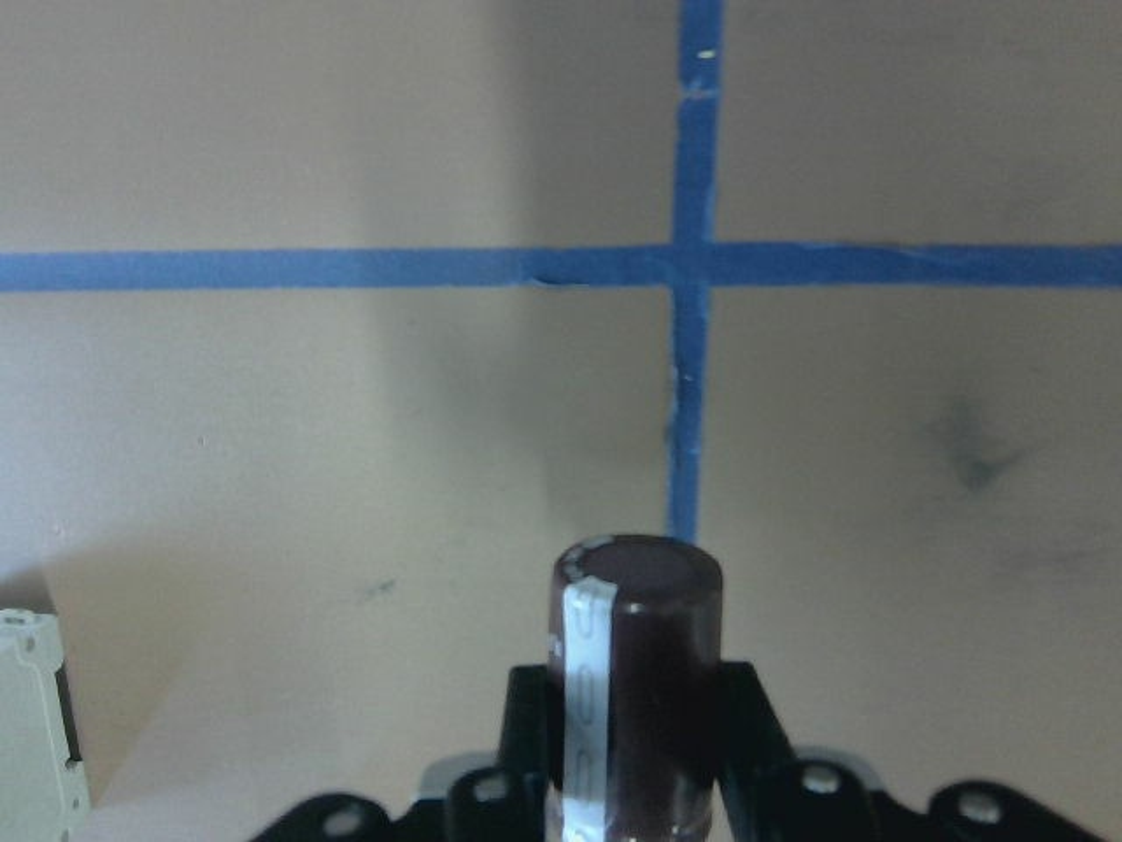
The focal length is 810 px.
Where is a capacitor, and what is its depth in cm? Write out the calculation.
Position in the image: (633, 674)
Edges: (547, 687), (717, 691)
Span in the image = √((717 − 547)² + (691 − 687)²) = 170 px
True span ≈ 3.0 cm
Depth = focal length × true span / span in the image = 810 × 3.0 / 170 = 14.3 cm
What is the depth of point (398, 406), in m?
0.209
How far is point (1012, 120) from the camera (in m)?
0.184
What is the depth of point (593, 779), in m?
0.142
